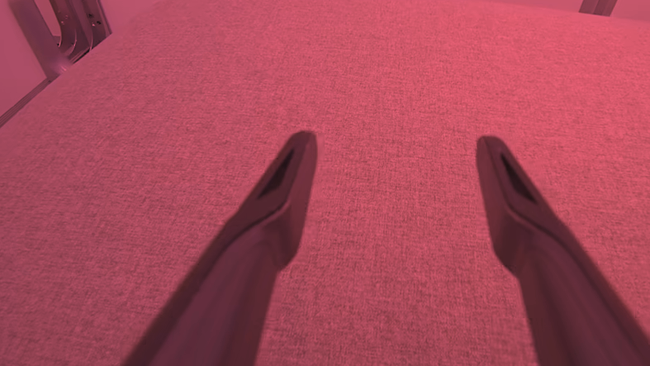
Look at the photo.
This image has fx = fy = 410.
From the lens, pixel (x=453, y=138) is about 25.4 cm away.
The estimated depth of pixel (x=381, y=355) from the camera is 18.3 cm.
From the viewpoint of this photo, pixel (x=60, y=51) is 81.1 cm away.
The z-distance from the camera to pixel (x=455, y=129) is 25.9 cm.
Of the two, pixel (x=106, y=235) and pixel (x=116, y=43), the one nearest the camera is pixel (x=106, y=235).
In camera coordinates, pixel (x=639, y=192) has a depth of 22.0 cm.
